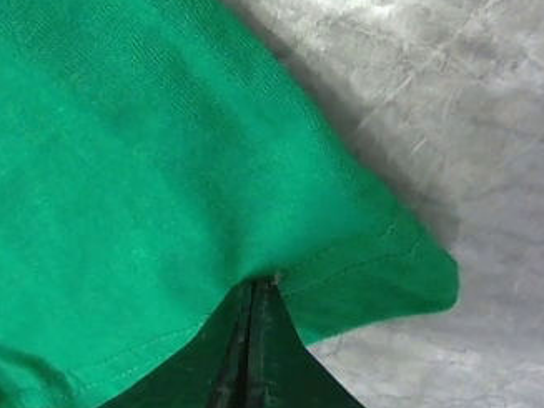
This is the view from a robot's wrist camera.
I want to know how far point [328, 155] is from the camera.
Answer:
About 0.119 m from the camera.
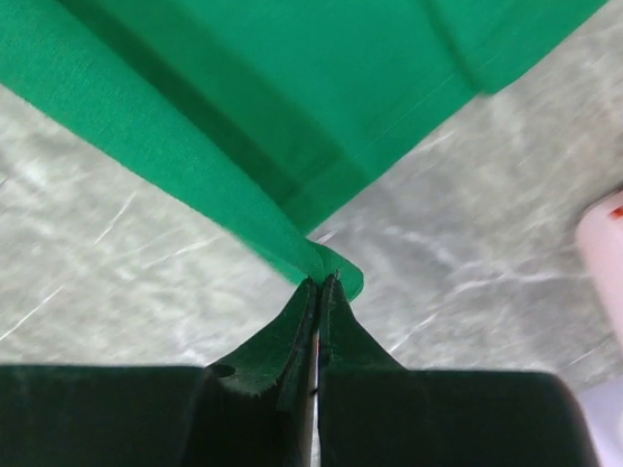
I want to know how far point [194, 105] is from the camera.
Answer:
About 0.163 m from the camera.
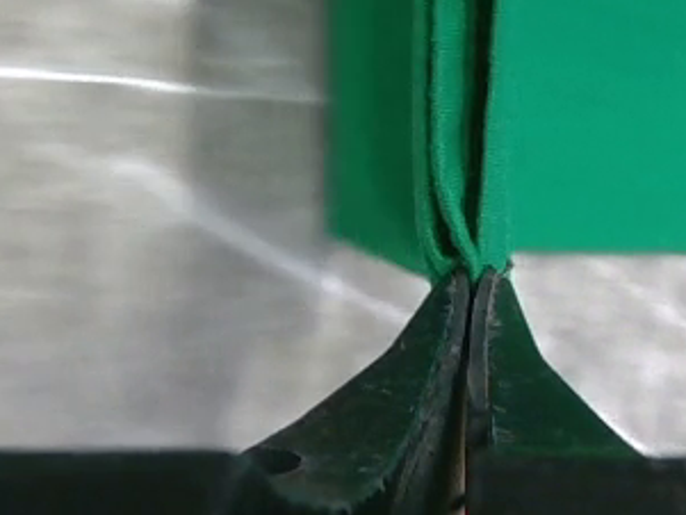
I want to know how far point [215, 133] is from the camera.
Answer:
About 0.209 m from the camera.
